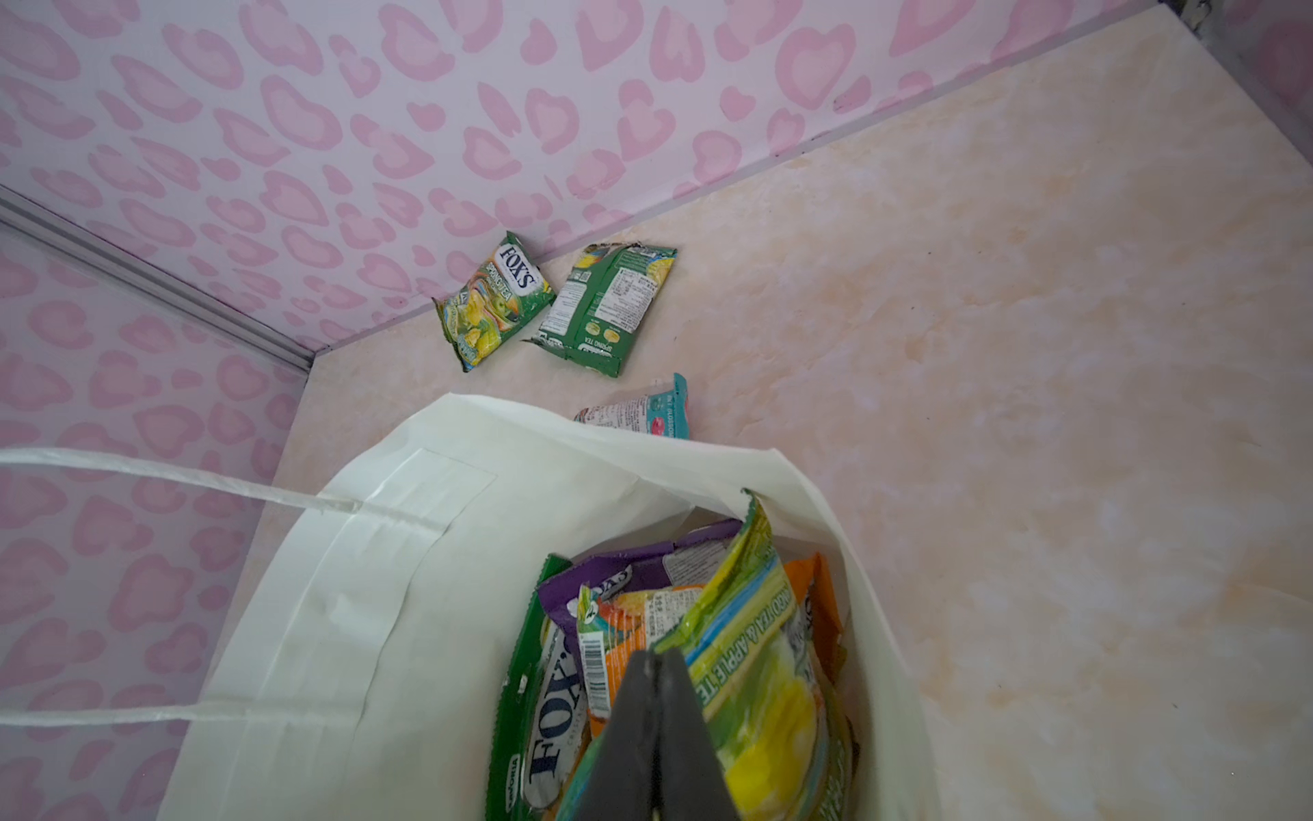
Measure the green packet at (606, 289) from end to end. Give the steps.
True size ≈ 13.5 cm
Opposite edges: (571, 360), (629, 244)
Size in pixels = √((629 - 571)² + (360 - 244)²) = 130 px
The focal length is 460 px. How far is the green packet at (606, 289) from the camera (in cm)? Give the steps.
Depth = focal length × true size / size in pixels = 460 × 13.5 / 130 = 47.8 cm
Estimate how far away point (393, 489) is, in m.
0.179
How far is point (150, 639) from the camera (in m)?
0.608
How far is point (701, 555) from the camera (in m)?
0.279
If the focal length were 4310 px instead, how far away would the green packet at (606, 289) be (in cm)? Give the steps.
Depth = focal length × true size / size in pixels = 4310 × 13.5 / 130 = 447.6 cm
